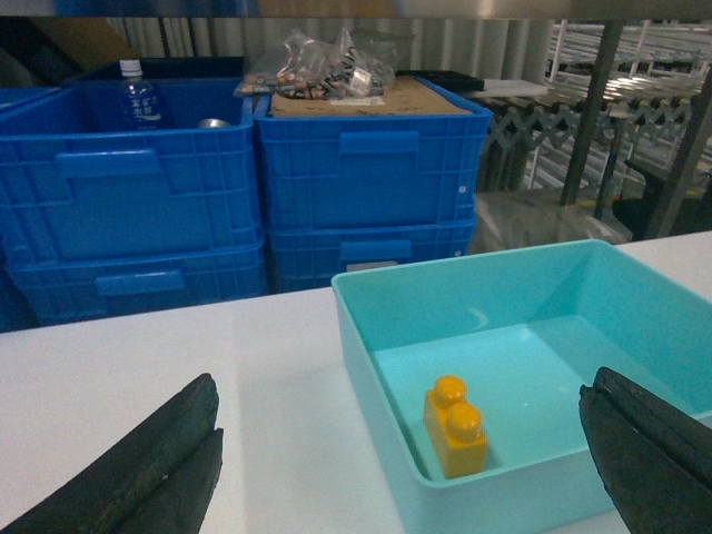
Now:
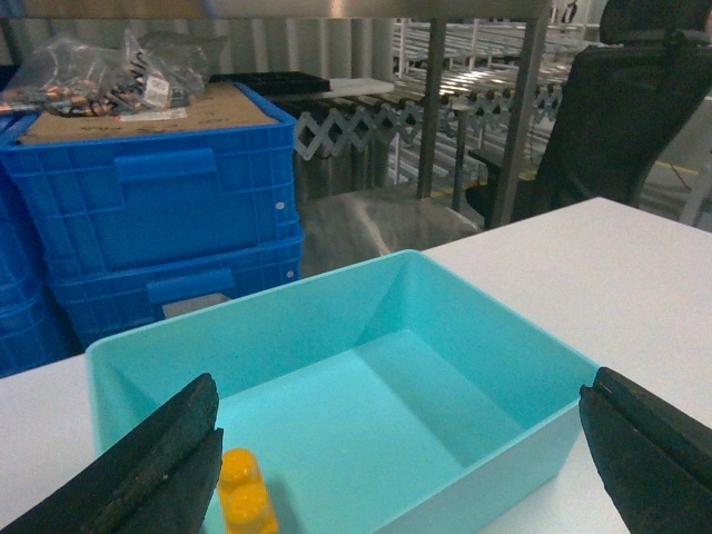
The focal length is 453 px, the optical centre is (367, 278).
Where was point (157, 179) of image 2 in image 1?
[368, 154]
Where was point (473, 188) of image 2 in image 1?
[622, 202]
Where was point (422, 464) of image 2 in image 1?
hidden
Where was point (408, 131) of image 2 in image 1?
[558, 136]
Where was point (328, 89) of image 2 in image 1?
[481, 89]
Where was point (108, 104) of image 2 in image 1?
[321, 89]
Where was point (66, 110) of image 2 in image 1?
[291, 93]
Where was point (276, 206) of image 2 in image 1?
[459, 189]
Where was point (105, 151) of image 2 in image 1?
[334, 127]
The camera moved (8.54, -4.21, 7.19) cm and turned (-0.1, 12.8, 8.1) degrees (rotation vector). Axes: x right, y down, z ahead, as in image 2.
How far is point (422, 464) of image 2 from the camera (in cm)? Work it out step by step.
Match in image 1: hidden, so can't triangulate
Depth ≈ 37.0 cm
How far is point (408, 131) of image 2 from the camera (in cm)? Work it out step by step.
Match in image 1: (558, 136)
Lens distortion: small
Without the rotation = (558, 136) rotated by (0.1, -12.8, -8.1) degrees = (428, 127)
Parallax in x = 428 - 408 = 20 px
Pixels from centre = 428 - 367 = 61 px
Depth = (focal length · move right - pixels from centre · move ahead) / parallax = (453 · 8.54 - 61 · 7.19) / 20 = (3868.62 - 438.59) / 20 = 3430.03 / 20 = 171.5 cm
